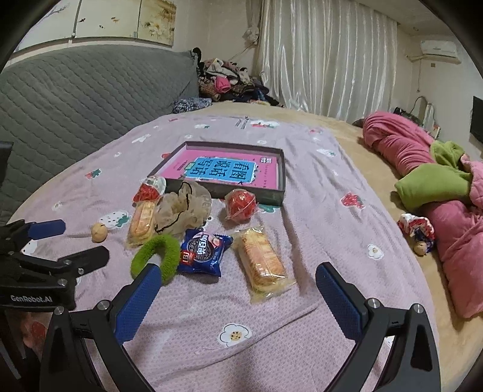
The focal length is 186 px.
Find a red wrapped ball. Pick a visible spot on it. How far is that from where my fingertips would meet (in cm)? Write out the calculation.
Where the fingertips would meet: pixel (241, 261), depth ≈ 12.9 cm
Red wrapped ball: pixel (240, 204), depth ≈ 28.7 cm
Forward = object depth − fingertip depth = 28.7 − 12.9 = 15.8 cm
Right of the fingertips ≈ 0.0 cm
Down from the fingertips ≈ -4.7 cm
Straight-line distance = √(forward² + right² + down²) = √(15.8² + 0.0² + (-4.7)²) = 16.5 cm
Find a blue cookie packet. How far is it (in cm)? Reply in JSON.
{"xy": [203, 252], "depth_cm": 22.9}
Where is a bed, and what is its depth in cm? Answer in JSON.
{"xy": [301, 316], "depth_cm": 18.5}
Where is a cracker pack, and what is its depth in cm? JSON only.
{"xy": [263, 260], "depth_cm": 21.8}
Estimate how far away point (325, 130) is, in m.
0.879
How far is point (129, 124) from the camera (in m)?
0.814
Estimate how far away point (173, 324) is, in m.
0.166
